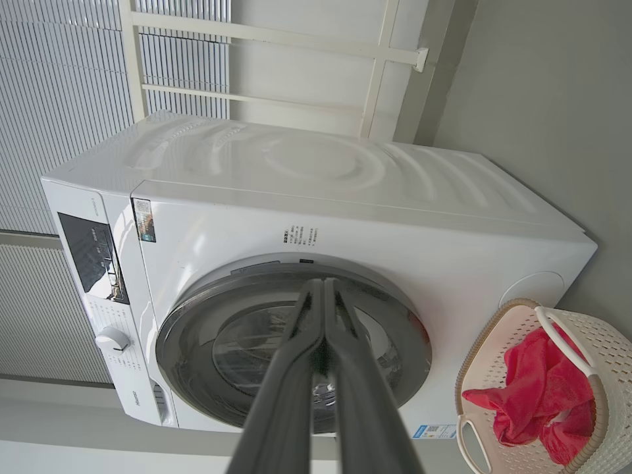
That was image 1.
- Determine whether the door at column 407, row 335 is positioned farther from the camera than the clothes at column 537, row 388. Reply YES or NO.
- YES
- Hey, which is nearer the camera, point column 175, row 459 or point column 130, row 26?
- point column 130, row 26
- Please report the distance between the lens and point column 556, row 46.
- 587 millimeters
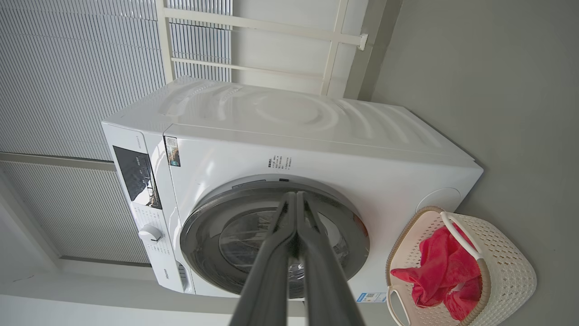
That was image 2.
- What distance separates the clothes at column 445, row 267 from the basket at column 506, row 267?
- 89 millimeters
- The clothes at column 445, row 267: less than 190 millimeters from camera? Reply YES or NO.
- NO
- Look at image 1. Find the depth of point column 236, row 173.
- 507 millimeters
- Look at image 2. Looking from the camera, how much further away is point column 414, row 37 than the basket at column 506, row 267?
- 448 millimeters
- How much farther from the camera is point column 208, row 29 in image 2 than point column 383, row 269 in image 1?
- 605 millimeters
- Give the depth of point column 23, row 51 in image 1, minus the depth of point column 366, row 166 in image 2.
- 610 millimeters
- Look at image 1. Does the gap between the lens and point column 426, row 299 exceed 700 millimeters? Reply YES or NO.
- NO
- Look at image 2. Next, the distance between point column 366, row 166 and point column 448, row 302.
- 298 millimeters
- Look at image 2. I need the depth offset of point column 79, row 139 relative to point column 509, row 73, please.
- 956 millimeters
